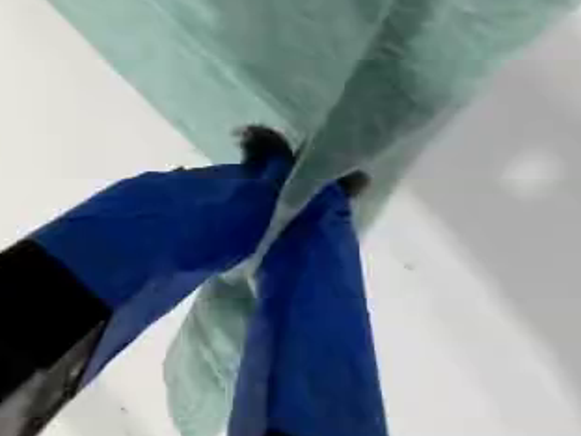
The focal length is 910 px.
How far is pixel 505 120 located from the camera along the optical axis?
0.169 metres

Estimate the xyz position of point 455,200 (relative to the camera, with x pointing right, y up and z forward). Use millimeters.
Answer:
(33, 4, 183)

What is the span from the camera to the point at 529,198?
0.176 m

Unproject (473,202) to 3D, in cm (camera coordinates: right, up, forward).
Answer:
(3.6, 0.3, 18.1)

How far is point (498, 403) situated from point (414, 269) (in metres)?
0.038

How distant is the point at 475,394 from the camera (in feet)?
0.676

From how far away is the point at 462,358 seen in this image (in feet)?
0.665

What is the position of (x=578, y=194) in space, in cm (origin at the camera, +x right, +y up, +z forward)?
(5.4, 0.4, 17.1)

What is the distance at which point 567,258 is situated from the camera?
17.9cm

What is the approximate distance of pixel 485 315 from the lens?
19.4 centimetres

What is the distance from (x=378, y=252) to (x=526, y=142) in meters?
0.042

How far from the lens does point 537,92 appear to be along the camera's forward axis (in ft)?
0.537

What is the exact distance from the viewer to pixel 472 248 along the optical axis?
0.187 m

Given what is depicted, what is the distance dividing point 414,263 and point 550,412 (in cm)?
4.5

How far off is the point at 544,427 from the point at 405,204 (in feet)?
0.200

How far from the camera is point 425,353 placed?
0.676ft
